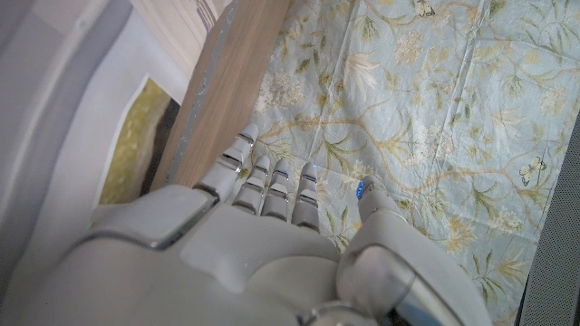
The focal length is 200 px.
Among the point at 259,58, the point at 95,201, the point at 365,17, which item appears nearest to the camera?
the point at 95,201

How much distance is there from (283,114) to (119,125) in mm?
417

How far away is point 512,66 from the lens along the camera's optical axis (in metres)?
0.550

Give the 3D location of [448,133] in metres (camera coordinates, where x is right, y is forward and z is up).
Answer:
(0.421, 0.550, 0.092)

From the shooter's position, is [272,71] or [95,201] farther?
[272,71]

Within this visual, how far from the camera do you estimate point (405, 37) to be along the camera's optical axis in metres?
0.528

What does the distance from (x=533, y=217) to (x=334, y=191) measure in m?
0.575

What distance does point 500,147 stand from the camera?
560 millimetres

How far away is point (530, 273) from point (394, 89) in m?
0.629

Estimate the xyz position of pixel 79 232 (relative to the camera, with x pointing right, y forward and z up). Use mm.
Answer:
(-126, 118, -34)

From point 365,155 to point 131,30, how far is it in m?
0.501

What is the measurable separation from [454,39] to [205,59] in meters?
0.653

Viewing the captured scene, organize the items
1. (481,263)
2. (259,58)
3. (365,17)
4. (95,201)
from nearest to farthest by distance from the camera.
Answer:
(95,201)
(259,58)
(365,17)
(481,263)

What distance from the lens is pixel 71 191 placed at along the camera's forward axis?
0.352 ft

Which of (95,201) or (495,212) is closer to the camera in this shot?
(95,201)

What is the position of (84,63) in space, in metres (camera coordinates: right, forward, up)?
(-0.100, 0.097, 0.047)

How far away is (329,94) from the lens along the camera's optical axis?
1.706 ft

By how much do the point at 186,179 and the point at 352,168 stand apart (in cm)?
39.9

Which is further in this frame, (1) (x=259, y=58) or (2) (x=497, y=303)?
(2) (x=497, y=303)

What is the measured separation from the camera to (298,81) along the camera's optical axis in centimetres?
52.3

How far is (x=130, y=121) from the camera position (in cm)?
13.3

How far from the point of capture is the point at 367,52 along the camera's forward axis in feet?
1.686

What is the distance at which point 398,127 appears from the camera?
20.95 inches
